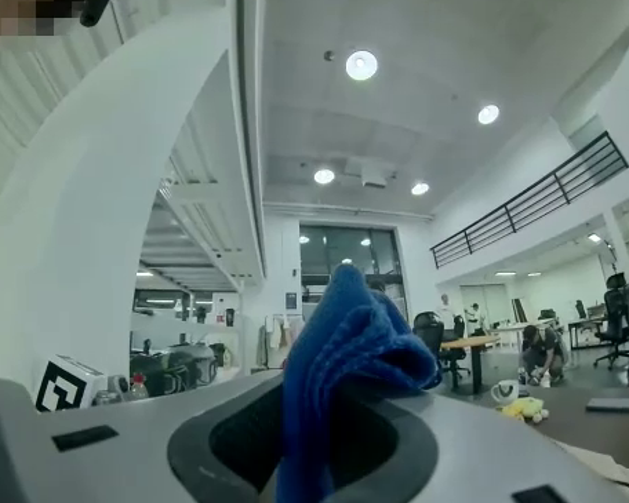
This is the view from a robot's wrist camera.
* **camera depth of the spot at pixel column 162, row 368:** 0.8 m
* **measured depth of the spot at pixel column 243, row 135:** 1.6 m
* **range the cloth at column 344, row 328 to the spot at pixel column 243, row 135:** 1.9 m
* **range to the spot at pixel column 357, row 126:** 4.9 m
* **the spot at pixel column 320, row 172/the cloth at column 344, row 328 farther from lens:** The spot at pixel column 320, row 172
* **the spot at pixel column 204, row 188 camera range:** 2.0 m
